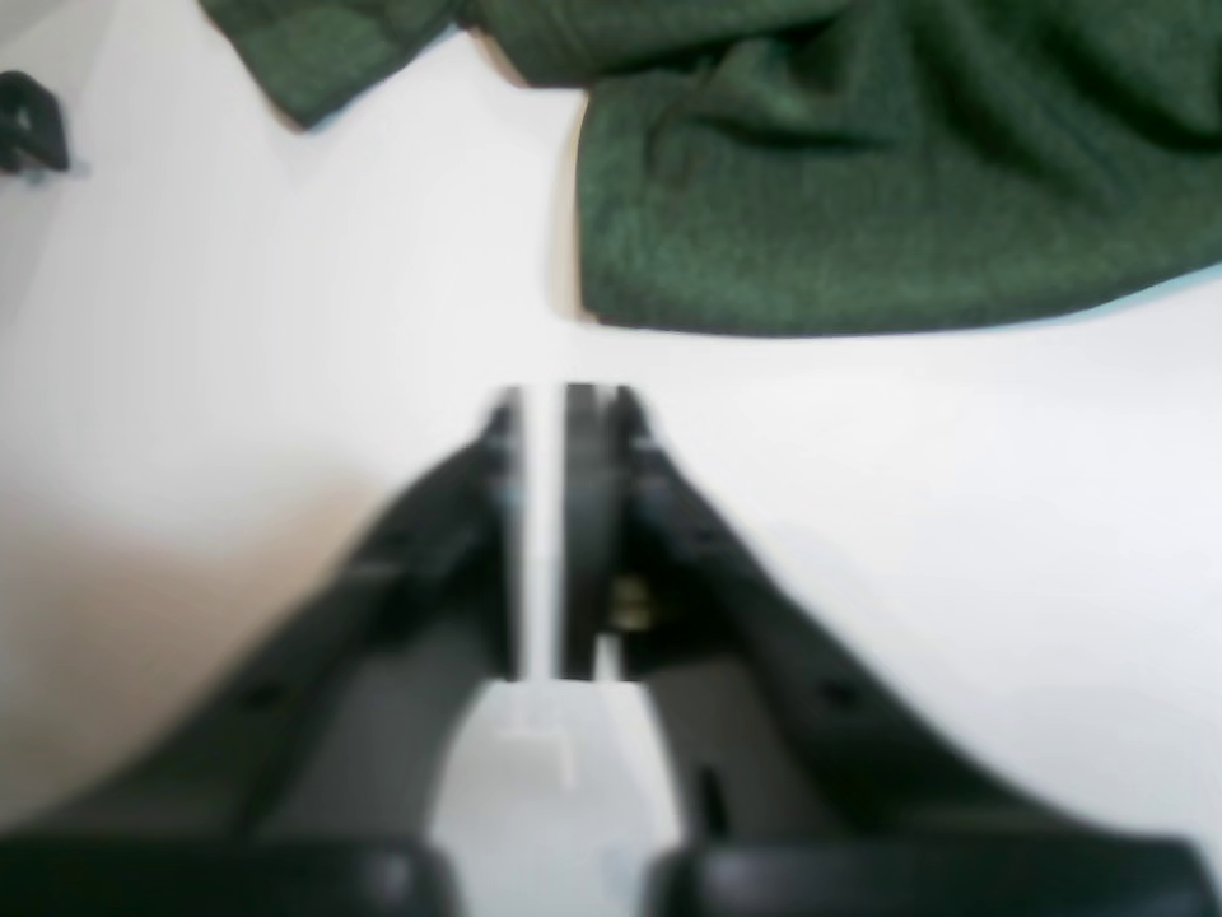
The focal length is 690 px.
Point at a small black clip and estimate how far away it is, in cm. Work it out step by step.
Pixel: (8, 122)
Edges: (0, 73), (0, 170)
Span in pixels = 170 - 73 = 97 px
True span ≈ 3.4 cm
Depth = focal length * true span / span in pixels = 690 * 3.4 / 97 = 24.2 cm
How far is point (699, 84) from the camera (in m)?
0.19
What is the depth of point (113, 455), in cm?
24.1
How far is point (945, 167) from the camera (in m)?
0.18
